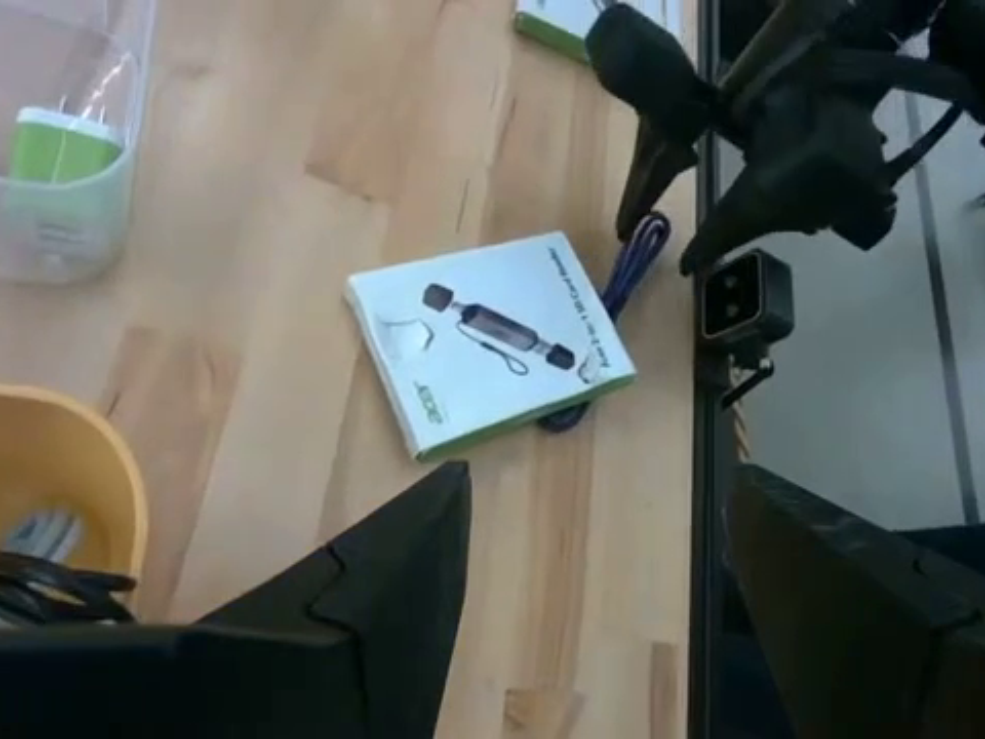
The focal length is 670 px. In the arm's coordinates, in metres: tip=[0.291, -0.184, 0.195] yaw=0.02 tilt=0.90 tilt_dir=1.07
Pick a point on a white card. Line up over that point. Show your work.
White card: pixel (491, 337)
Where the gripper would land: (309, 589)
Error right in the image ≈ 0.060 m
Error up in the image ≈ 0.112 m
Image right, in the arm's axes = (cos(yaw), sin(yaw)) = (cos(0.02), sin(0.02)) = (1.000, 0.020)
Image up, in the arm's axes = (-sin(yaw), cos(yaw)) = (-0.020, 1.000)
Move = error right * image right + error up * image up = 0.060 * (1.000, 0.020) + 0.112 * (-0.020, 1.000) = (0.058, 0.113) m
Target = tip + move = (0.291, -0.184) + (0.058, 0.113) = (0.349, -0.071) m
Length of the move = sqrt(0.058^2 + 0.113^2) = 0.127 m
Already lined up (within 0.02 m)? 0.127 >= 0.02, so no
